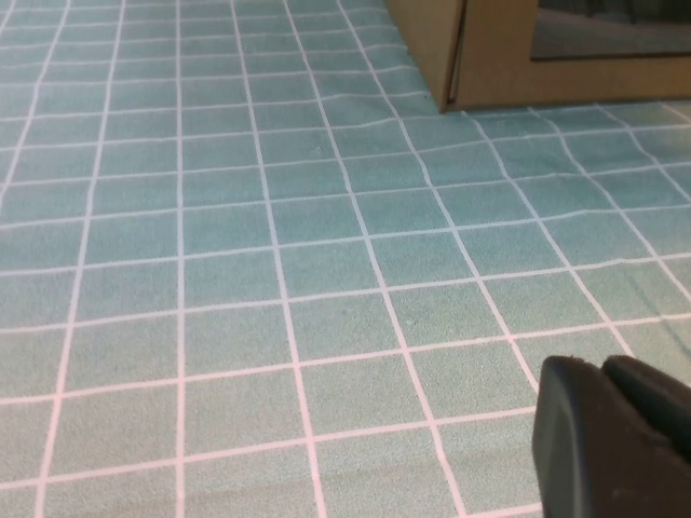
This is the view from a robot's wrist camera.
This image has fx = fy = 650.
Comparing pixel column 37, row 417 and the mat at column 217, row 270, the smaller distance from the camera belongs to pixel column 37, row 417.
The depth of pixel column 451, row 390 is 25.4 cm.
The camera sees pixel column 444, row 192 at a depth of 35.3 cm.
In camera coordinates, pixel column 164, row 459 has a depth of 22.9 cm.
